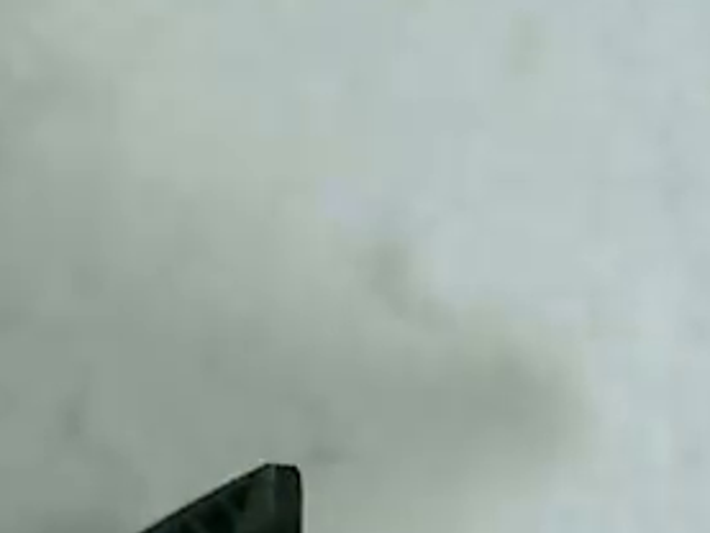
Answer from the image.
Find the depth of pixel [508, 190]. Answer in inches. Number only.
6.3
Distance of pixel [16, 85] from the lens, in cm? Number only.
15.6
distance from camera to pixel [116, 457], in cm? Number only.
14.7
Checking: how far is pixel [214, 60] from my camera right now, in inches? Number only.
6.3
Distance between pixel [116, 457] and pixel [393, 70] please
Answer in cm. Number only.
6.4
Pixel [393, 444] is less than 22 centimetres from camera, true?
Yes
